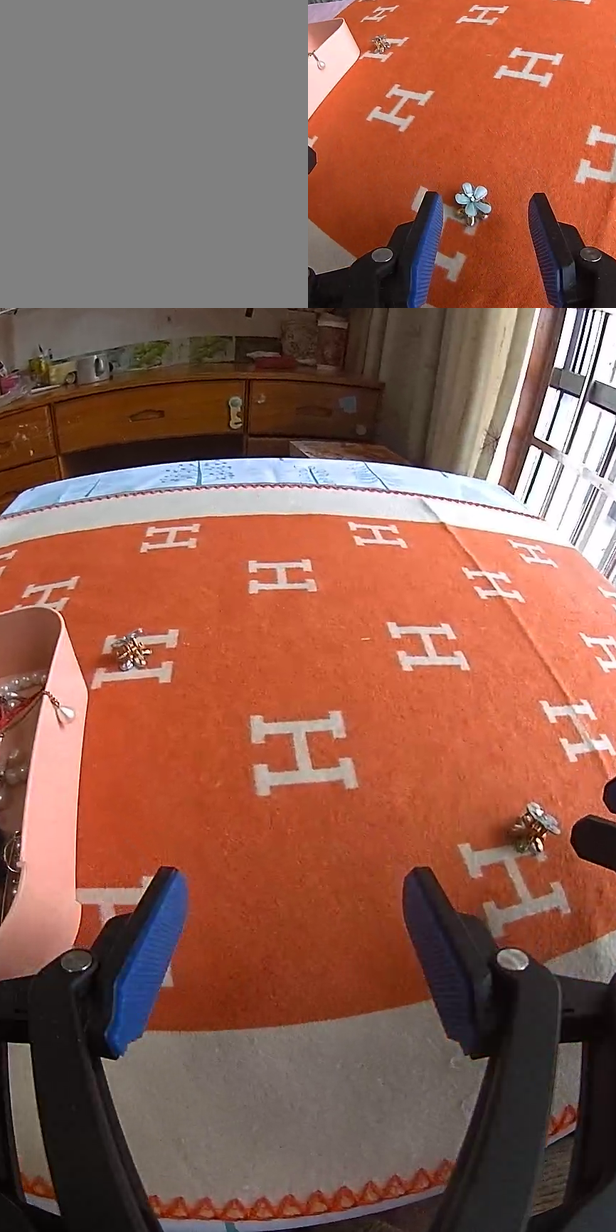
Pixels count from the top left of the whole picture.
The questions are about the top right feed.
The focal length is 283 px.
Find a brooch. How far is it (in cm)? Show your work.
Location: (472, 202)
Opposite edges: (464, 183), (483, 218)
Apparent size = sqrt((483 - 464)^2 + (218 - 183)^2) = 40 px
Physical size: about 2.2 cm
Distance from the camera = focal length * physical size / apparent size = 283 * 2.2 / 40 = 15.6 cm
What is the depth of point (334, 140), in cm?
22.4
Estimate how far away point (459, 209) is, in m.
0.164
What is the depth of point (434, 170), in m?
0.185
